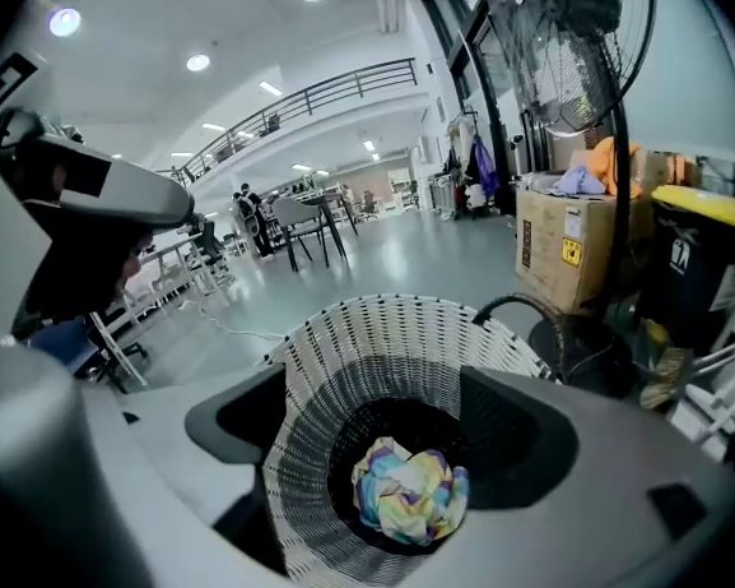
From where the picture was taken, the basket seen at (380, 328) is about 0.39m away.
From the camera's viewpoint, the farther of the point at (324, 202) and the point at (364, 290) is the point at (324, 202).
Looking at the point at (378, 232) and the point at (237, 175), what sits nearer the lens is the point at (378, 232).
